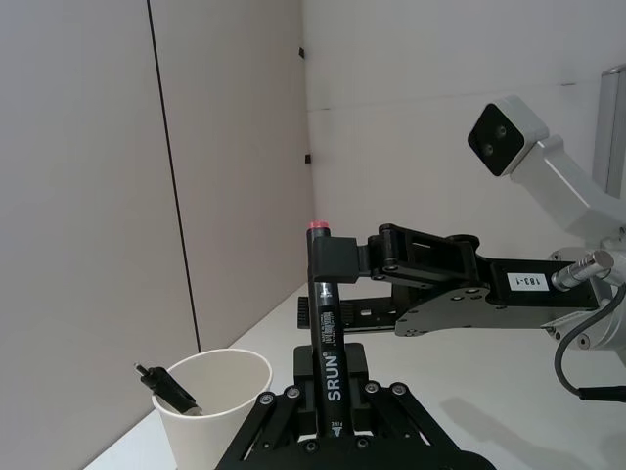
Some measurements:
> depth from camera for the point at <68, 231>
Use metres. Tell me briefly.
Looks like 0.354 m.
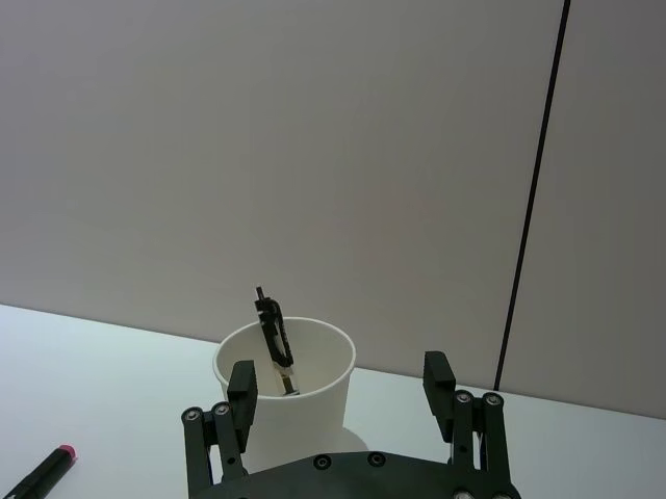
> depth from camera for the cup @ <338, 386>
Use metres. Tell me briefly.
Looks like 0.238 m.
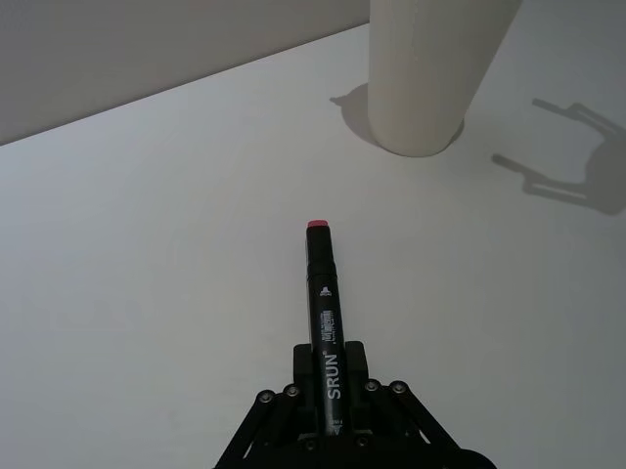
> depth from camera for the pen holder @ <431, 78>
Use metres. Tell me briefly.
Looks like 0.215 m.
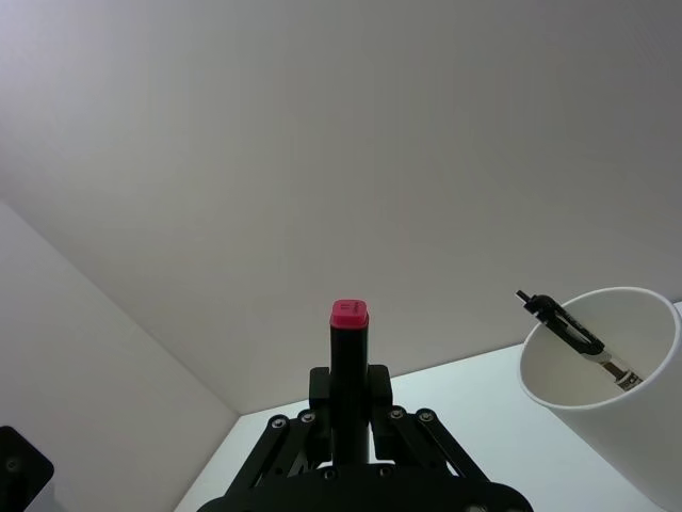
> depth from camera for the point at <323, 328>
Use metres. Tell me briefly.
Looks like 0.610 m.
